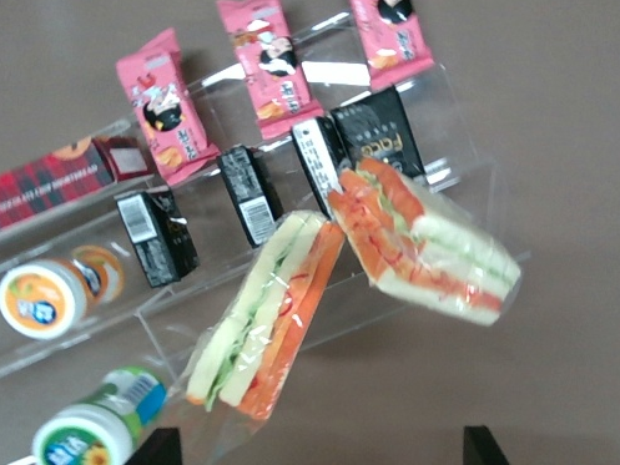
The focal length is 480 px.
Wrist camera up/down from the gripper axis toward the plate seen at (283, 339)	not in frame
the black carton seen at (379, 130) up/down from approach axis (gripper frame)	up: 12.8 cm
